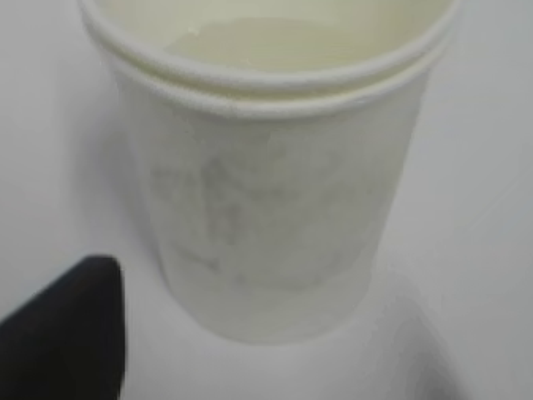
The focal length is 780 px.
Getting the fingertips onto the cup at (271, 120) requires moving 0.01 m to the left, 0.03 m up and 0.01 m forward.
